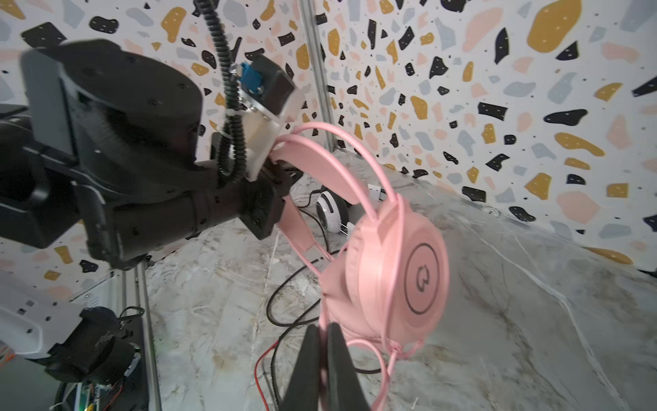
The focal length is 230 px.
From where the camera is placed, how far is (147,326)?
49.2 cm

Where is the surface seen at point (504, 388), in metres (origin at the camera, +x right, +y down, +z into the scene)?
(0.245, 0.233, 0.310)

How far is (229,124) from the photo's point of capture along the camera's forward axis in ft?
0.576

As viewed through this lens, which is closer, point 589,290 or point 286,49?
point 589,290

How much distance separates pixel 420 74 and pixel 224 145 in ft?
1.703

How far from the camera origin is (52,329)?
31.8 centimetres

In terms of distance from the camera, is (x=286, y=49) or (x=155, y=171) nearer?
(x=155, y=171)

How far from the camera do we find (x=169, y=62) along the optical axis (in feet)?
1.845

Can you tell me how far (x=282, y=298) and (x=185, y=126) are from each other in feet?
1.353

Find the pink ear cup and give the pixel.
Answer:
(398, 277)

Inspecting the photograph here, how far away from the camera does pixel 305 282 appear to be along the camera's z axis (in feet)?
1.613

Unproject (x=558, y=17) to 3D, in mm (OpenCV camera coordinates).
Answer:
(345, -254, 337)

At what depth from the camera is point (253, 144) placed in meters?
0.205

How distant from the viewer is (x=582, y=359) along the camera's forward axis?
1.034ft

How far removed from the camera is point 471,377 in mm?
325

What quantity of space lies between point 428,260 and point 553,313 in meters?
0.345

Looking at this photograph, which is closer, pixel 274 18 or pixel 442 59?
pixel 442 59

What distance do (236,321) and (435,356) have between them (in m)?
0.362
